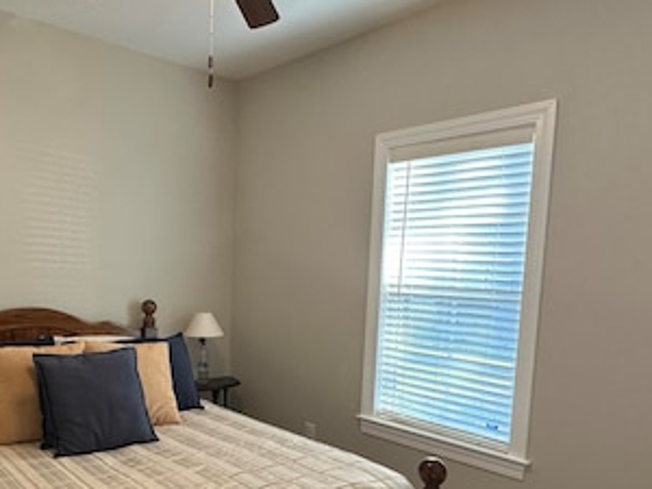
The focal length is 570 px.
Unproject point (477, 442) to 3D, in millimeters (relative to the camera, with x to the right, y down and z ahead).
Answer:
(726, 996, 2837)

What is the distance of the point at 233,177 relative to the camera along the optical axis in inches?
164

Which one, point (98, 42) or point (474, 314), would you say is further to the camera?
point (98, 42)

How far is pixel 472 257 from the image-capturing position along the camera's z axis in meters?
2.94

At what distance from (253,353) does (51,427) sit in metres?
1.94

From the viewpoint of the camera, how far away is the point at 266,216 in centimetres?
394

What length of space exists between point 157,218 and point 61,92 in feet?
3.06

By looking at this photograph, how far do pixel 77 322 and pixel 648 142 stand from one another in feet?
9.61

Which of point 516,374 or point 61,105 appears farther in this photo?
point 61,105

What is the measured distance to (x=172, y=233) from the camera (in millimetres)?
3786

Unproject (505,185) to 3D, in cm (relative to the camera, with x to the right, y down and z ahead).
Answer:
(80, -24, 287)

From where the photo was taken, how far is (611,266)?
2535 millimetres

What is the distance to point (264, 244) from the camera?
394cm

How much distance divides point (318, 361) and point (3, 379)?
1.90 metres

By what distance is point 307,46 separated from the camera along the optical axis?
364 cm

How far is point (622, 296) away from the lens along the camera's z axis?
8.19 ft

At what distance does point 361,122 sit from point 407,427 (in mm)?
1730

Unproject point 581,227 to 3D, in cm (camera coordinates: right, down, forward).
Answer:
(104, -4, 263)

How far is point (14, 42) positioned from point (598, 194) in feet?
9.82

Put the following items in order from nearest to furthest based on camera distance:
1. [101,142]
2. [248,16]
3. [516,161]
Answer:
[248,16]
[516,161]
[101,142]

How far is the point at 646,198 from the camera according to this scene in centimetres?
249

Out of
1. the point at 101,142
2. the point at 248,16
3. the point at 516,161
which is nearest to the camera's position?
the point at 248,16

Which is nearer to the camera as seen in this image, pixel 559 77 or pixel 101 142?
pixel 559 77
